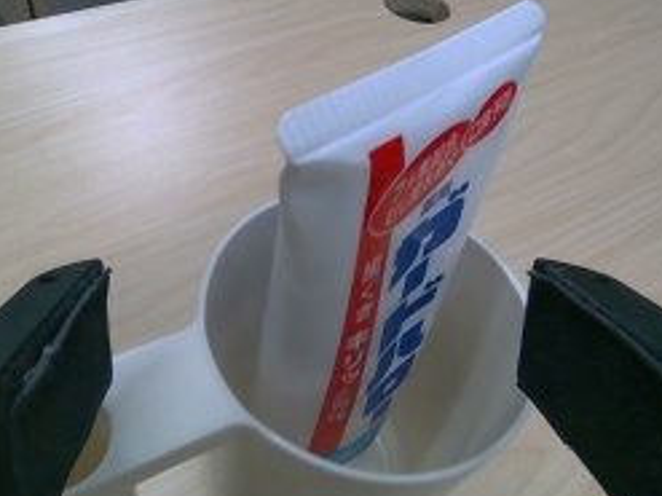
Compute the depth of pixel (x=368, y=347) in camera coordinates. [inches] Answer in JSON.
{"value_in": 4.7}
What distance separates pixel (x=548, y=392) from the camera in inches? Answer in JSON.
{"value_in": 3.7}
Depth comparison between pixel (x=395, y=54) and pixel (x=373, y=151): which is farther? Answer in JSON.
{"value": "pixel (x=395, y=54)"}
